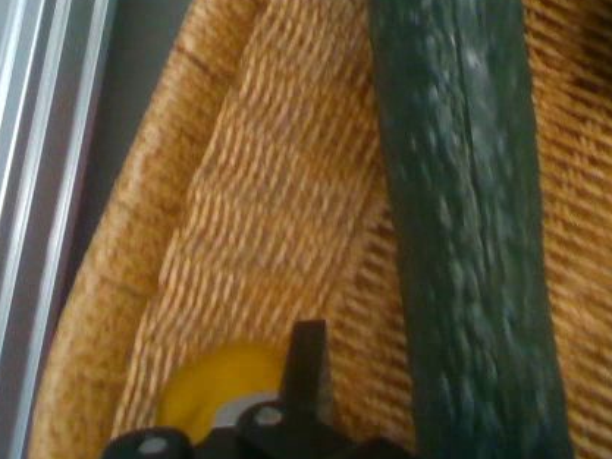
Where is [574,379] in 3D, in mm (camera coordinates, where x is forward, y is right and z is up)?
(256, 78, -43)

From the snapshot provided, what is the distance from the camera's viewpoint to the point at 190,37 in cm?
25.0

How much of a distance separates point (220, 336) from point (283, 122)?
0.067 meters

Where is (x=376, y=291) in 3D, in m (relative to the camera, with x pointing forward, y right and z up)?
(0.268, 0.021, -0.019)

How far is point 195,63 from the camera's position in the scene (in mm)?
253

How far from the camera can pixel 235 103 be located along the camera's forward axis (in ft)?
0.870

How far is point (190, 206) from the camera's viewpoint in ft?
0.865

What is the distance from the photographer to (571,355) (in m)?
0.257

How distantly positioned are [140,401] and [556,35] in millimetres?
167

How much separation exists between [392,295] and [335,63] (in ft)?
0.237

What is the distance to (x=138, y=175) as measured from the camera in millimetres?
251

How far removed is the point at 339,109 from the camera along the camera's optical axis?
267 mm

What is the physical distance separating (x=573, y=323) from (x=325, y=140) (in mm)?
91

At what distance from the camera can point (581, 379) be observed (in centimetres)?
25.5

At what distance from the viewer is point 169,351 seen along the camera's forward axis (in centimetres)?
26.5

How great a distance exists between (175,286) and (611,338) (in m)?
0.127

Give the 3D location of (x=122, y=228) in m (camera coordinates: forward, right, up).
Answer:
(0.252, -0.051, 0.001)

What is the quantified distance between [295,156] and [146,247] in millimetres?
52
